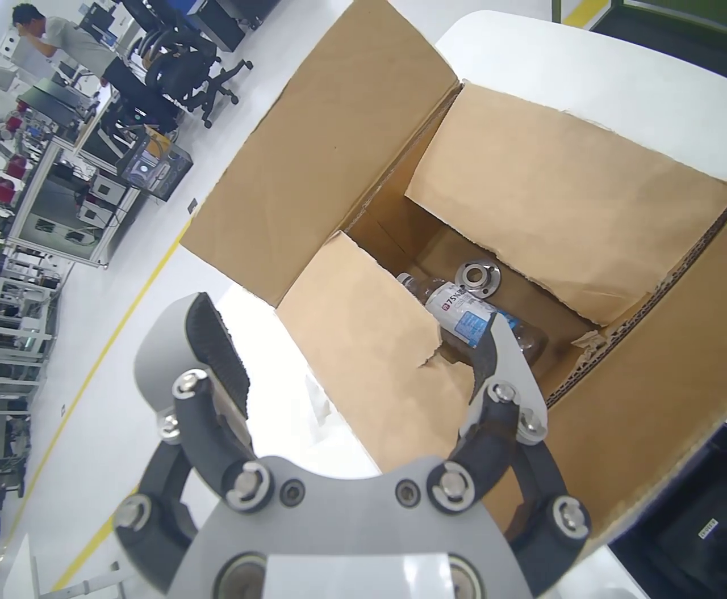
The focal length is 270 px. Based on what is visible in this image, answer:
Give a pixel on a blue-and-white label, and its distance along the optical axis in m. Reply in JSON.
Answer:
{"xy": [467, 319], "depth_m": 0.291}

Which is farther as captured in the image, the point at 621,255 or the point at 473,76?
the point at 473,76

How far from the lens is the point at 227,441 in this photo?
6.9cm

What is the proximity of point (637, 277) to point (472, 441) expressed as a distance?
7.09 inches

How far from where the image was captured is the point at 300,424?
448 mm

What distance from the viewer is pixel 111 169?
2.296m

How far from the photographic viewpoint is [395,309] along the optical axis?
0.227 metres

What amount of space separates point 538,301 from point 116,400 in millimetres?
2817

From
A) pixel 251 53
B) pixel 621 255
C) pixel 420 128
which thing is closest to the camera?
pixel 621 255

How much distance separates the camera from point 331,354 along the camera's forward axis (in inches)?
10.00

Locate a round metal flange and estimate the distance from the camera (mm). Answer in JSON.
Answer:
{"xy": [479, 277], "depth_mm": 362}

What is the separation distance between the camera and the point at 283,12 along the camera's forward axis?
2310 mm

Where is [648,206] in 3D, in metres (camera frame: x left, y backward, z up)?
(-0.189, -0.159, 0.062)

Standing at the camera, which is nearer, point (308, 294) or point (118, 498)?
point (308, 294)

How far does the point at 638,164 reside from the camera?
16.5 centimetres

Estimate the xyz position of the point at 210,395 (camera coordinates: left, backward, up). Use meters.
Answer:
(0.042, -0.077, -0.027)

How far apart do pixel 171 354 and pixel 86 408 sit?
3.387m

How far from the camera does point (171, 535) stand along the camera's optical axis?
61mm

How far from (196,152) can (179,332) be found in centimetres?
298.7
